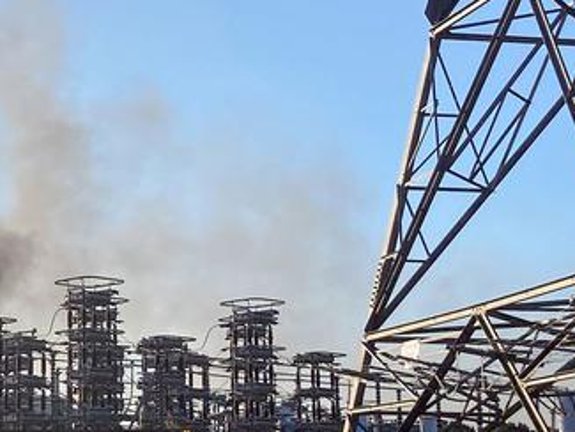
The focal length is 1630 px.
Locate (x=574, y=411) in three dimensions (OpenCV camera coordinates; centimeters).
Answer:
(734, 500, 4189)

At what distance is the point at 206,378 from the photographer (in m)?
48.5

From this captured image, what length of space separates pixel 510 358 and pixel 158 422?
1027 inches

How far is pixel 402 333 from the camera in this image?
24.1 m

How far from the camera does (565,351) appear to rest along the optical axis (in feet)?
78.5

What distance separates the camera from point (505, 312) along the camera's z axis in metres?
21.7

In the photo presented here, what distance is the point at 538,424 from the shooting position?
65.6 feet

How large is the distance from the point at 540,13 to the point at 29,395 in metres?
28.6

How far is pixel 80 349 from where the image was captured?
43120 mm

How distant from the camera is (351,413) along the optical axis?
25.6 metres

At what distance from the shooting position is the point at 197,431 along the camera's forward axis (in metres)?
47.6

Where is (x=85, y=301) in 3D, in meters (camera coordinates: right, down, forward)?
(-5.32, 2.26, 42.87)

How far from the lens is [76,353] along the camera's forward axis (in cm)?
4321

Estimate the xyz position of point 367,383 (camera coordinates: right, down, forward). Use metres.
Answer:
(1.24, 2.60, 25.42)
